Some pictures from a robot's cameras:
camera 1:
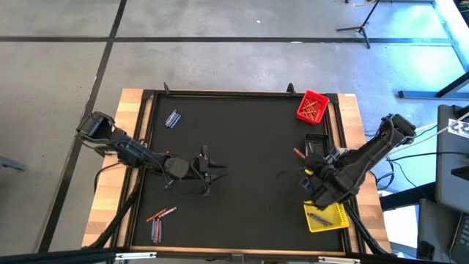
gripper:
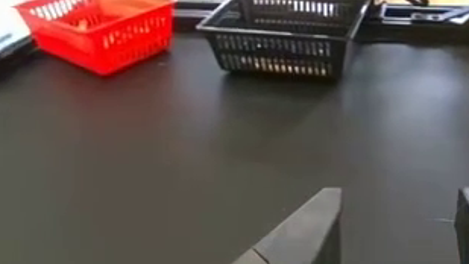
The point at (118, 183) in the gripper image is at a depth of 0.391 metres.
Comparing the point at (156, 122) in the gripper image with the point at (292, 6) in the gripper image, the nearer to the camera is the point at (156, 122) in the gripper image.
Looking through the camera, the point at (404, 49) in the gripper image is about 0.522 metres away.
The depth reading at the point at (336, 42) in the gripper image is 0.445 metres.
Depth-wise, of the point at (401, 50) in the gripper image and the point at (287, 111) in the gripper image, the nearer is the point at (287, 111) in the gripper image.
